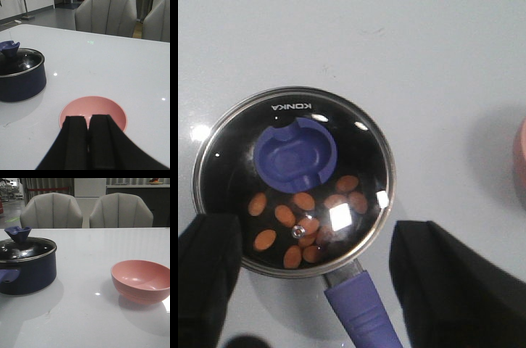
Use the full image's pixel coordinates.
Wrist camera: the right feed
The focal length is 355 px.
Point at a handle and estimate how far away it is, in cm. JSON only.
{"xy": [364, 311], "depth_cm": 26.8}
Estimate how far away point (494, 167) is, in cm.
40.9
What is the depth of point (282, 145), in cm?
26.6
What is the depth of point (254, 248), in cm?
28.5
